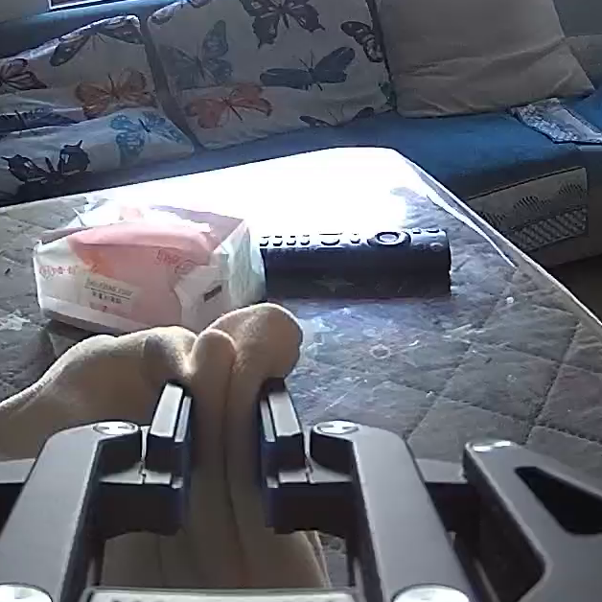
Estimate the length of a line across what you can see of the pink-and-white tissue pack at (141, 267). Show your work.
Real size ≈ 14.1 cm
Edges: (34, 267), (262, 267)
Apparent size = 262 - 34 = 228 px
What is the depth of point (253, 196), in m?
0.596
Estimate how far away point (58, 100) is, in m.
1.767
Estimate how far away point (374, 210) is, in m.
0.544
